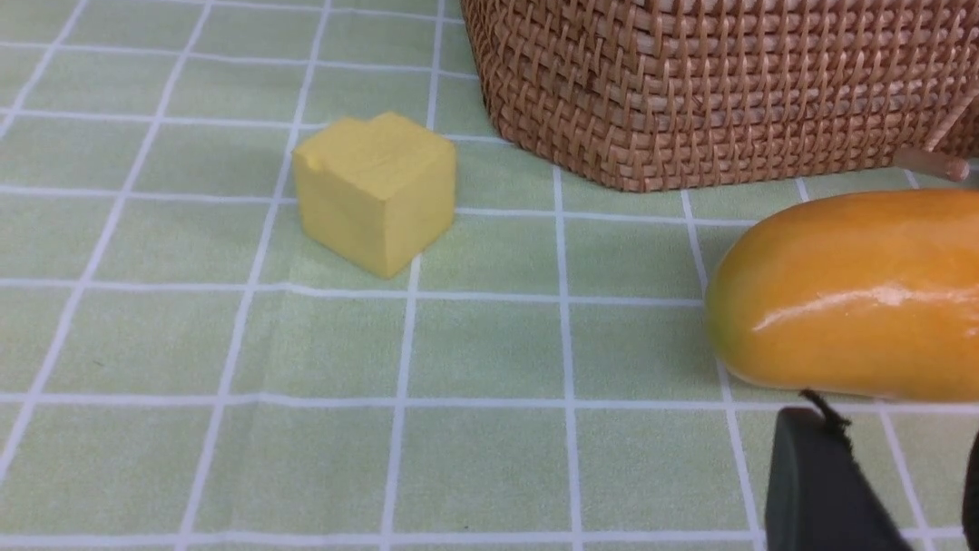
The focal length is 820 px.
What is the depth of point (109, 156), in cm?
27.6
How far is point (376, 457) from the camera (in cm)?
21.2
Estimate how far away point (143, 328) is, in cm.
23.0
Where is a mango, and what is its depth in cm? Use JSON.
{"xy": [906, 293], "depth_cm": 21.1}
